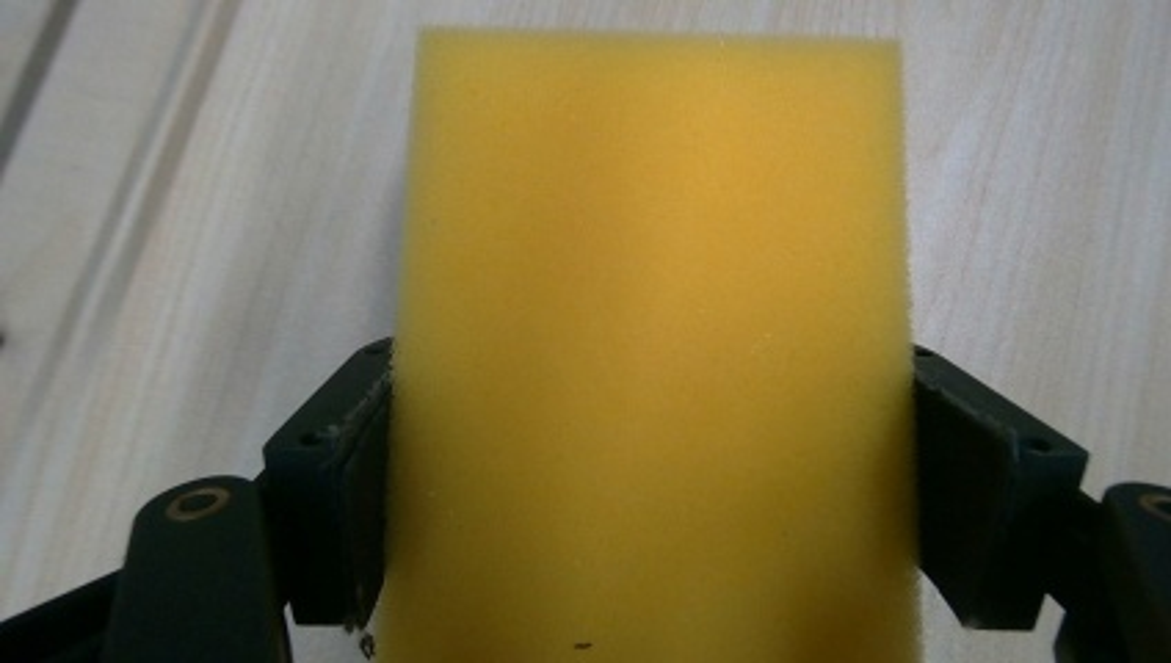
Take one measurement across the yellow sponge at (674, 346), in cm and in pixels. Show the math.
True size ~ 6.6 cm
Opposite edges: (396, 346), (907, 346)
Size in the image = 907 - 396 = 511 px
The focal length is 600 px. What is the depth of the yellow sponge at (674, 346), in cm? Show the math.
Distance = focal length * true size / size in the image = 600 * 6.6 / 511 = 7.7 cm
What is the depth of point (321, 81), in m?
0.127
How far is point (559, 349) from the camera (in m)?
0.074
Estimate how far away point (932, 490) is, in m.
0.077
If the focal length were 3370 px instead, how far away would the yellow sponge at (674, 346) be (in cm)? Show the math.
Distance = focal length * true size / size in the image = 3370 * 6.6 / 511 = 43.5 cm
